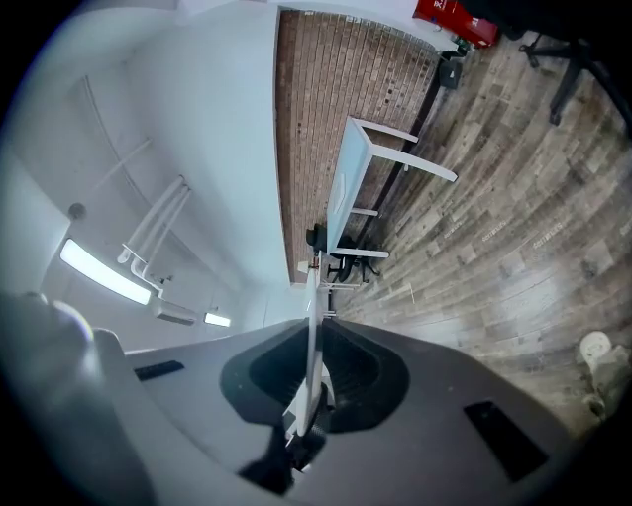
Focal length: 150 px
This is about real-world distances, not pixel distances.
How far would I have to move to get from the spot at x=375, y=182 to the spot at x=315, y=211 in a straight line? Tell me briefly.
Around 99 cm.
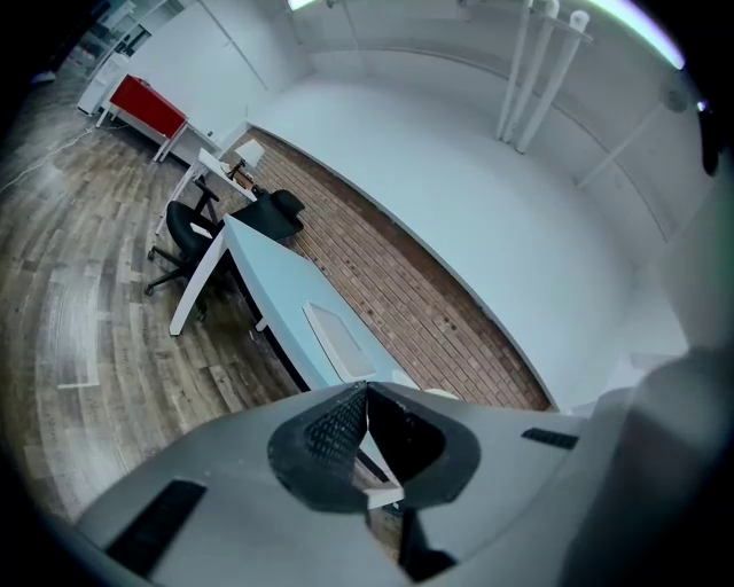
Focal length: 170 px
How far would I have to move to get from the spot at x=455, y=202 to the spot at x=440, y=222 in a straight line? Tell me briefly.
Around 22 cm.
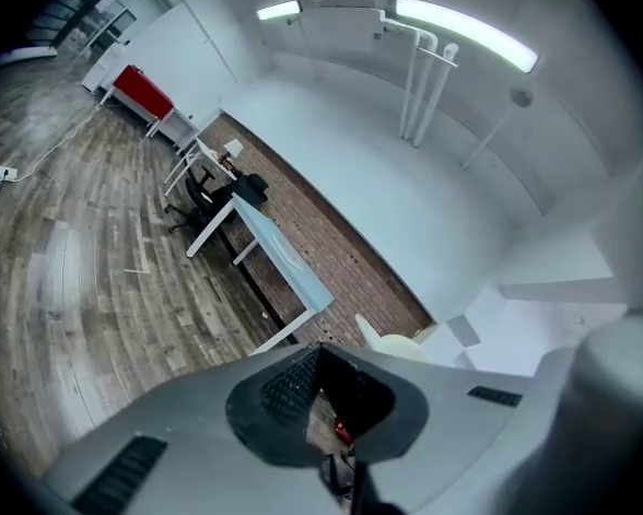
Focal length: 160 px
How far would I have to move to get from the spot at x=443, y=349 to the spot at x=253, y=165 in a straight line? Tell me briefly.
Around 362 cm.
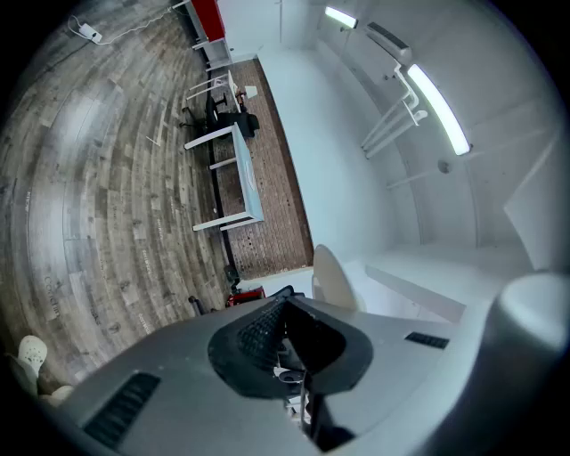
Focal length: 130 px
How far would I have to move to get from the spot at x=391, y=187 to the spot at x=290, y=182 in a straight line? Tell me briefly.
Around 191 cm.
